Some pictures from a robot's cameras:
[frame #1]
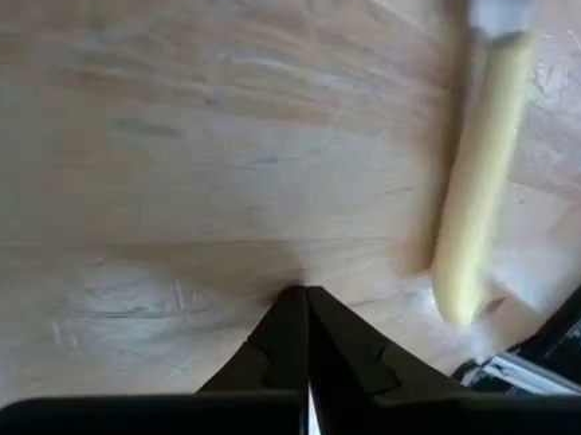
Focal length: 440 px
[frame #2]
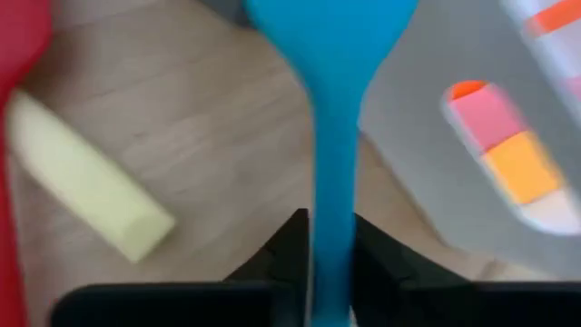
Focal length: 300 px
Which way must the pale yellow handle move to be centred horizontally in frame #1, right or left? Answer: Left.
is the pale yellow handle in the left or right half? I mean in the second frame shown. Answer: Left.
